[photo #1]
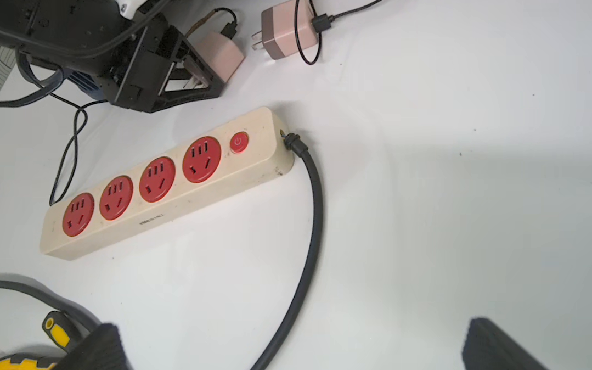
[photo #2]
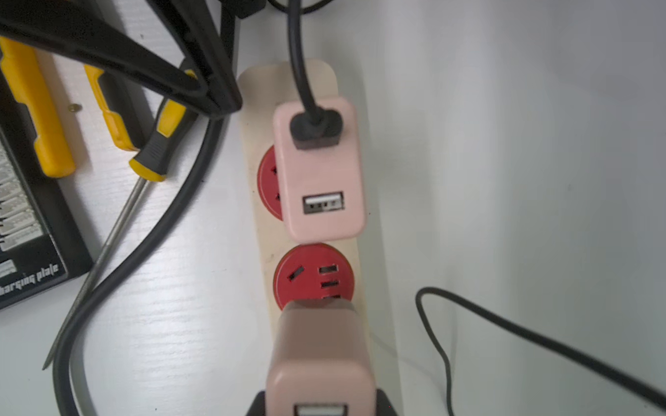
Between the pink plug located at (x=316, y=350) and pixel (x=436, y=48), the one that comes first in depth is the pink plug located at (x=316, y=350).
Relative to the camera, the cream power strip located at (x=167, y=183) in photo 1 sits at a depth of 12.0 inches.
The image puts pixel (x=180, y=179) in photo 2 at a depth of 6.7 inches.
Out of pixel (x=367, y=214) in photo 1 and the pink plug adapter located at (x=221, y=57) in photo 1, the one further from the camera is the pink plug adapter located at (x=221, y=57) in photo 1.
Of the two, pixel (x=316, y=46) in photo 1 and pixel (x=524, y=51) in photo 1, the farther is pixel (x=316, y=46) in photo 1.
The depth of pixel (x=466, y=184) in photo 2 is 7.3 inches.
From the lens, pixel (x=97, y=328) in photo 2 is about 6.7 inches away.
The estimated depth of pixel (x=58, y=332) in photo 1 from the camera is 12.5 inches.
